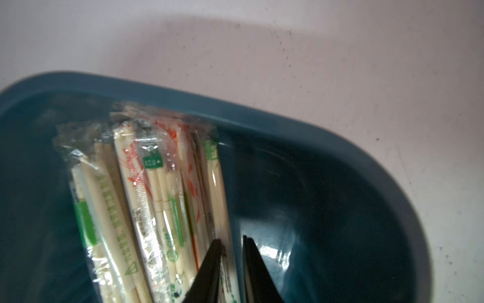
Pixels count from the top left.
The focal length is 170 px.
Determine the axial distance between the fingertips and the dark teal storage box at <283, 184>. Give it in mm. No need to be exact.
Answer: 31 mm.
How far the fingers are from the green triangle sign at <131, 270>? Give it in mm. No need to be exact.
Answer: 62 mm.
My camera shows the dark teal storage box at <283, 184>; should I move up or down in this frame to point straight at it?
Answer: Up.
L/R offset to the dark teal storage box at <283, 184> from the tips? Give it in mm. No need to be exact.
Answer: 32 mm right.
